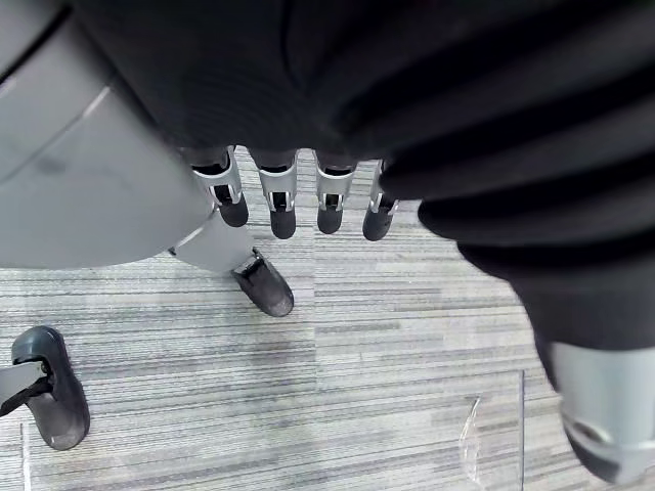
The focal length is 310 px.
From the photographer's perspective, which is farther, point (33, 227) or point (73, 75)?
point (33, 227)

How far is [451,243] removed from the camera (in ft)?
2.040

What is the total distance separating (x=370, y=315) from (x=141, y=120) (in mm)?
512

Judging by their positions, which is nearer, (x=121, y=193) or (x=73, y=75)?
(x=73, y=75)

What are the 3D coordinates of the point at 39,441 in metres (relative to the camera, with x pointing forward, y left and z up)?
(0.428, 0.417, -0.260)

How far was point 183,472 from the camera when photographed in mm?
474

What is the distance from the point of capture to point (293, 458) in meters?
0.522

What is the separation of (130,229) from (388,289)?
0.498 metres

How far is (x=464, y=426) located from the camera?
0.620 meters

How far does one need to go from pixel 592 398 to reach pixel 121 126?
0.549 ft

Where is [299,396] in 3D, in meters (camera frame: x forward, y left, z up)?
(0.529, 0.061, -0.240)

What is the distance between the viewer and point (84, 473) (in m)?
0.439

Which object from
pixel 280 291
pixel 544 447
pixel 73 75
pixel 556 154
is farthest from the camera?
pixel 544 447

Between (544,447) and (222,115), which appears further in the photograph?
(544,447)

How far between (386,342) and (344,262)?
170mm

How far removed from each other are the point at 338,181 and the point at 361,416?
528mm

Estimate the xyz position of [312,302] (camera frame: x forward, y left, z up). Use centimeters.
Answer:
(54.2, 4.0, -8.1)

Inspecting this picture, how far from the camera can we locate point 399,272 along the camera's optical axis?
1.933ft

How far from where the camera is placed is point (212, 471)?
1.593ft

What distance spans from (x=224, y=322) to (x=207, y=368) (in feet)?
0.246

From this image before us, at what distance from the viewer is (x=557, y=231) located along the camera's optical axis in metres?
0.054

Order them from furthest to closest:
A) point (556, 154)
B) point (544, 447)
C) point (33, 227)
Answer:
point (544, 447), point (33, 227), point (556, 154)

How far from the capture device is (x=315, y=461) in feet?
1.748
